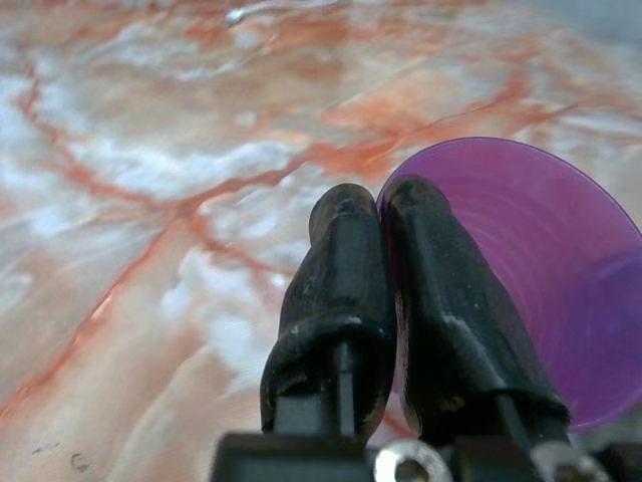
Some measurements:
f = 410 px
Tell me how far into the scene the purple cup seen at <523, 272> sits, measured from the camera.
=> 0.146 meters
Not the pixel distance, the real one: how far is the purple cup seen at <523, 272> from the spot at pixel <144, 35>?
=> 0.473 meters
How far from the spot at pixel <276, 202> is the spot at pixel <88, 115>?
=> 0.180 meters
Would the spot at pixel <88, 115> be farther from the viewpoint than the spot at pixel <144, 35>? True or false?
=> false
